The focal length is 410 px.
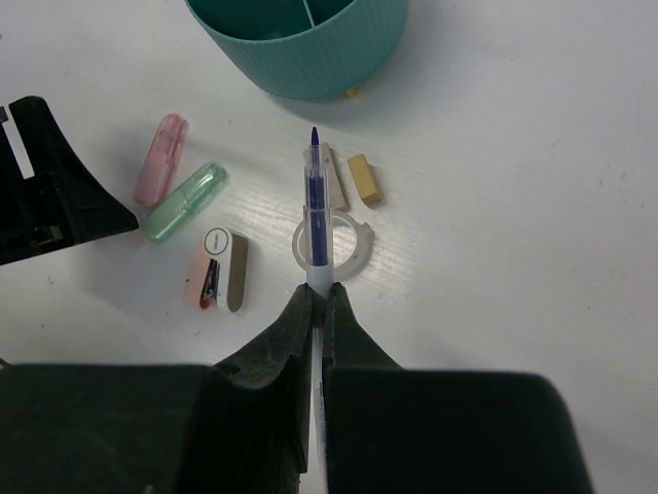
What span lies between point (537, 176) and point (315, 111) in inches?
6.89

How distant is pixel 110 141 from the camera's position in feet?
1.233

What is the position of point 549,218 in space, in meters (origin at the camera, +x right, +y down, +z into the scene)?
(0.143, -0.017, 0.270)

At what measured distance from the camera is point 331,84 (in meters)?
0.286

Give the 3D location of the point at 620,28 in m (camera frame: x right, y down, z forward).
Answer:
(0.198, -0.151, 0.280)

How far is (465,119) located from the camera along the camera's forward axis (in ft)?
0.970

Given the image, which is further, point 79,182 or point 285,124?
point 285,124

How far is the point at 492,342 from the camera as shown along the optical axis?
0.875 feet

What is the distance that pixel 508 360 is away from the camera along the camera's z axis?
0.263 metres

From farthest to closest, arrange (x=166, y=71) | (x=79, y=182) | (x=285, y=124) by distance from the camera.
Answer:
(x=166, y=71), (x=285, y=124), (x=79, y=182)

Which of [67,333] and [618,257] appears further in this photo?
[67,333]

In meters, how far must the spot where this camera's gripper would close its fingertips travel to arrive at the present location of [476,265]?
0.163

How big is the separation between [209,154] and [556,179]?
0.892 feet

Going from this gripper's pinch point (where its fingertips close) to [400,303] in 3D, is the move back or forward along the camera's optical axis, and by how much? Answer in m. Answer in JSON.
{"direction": "forward", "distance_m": 0.137}

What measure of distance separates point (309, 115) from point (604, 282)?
243 mm

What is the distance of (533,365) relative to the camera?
25.8 cm

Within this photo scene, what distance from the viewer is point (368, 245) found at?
0.298 m

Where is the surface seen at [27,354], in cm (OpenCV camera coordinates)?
(-28.1, 10.0, 36.0)

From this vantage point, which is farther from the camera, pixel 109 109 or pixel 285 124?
pixel 109 109

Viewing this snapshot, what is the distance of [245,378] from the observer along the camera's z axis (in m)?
0.068

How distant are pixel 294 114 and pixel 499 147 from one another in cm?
16.2

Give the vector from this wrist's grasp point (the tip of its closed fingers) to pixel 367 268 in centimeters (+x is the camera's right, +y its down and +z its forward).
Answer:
(2.7, -0.1, 14.6)

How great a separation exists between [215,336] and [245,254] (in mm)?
68

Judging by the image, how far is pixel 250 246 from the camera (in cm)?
32.2

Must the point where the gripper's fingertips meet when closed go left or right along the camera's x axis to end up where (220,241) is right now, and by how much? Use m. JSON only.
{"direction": "left", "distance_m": 0.081}

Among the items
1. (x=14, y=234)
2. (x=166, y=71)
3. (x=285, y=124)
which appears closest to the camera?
(x=14, y=234)

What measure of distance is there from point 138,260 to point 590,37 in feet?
1.287
